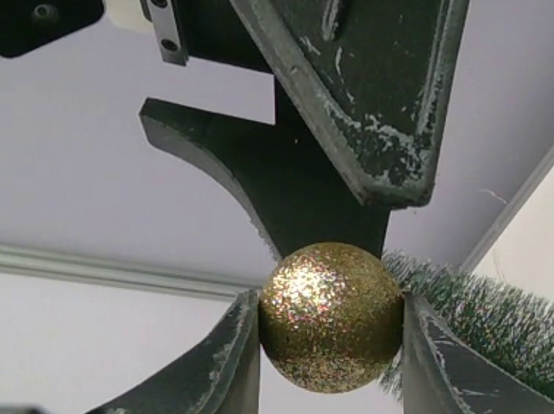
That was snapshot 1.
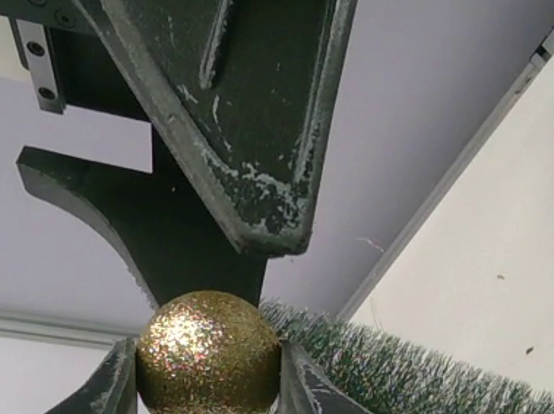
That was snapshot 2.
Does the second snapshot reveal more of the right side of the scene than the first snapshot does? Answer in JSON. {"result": "yes"}
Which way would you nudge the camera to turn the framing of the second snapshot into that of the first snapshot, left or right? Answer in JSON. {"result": "left"}
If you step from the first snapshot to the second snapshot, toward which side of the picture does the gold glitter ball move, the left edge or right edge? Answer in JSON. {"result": "left edge"}
